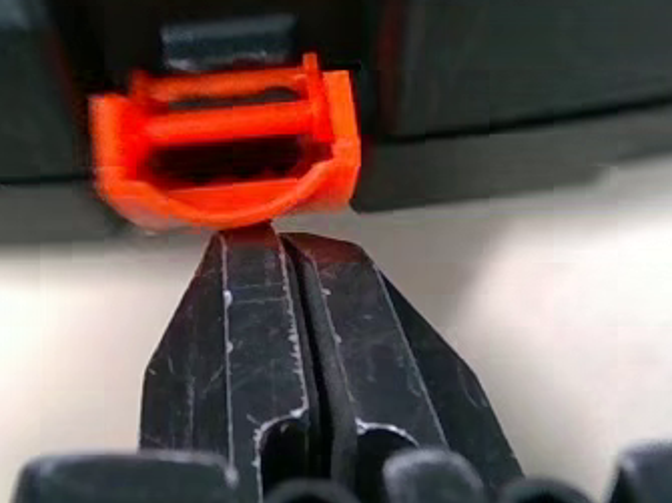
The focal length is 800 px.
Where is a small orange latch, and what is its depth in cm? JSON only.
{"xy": [223, 141], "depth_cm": 8.2}
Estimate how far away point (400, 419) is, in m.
0.062
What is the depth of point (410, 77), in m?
0.077
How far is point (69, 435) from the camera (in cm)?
10.9
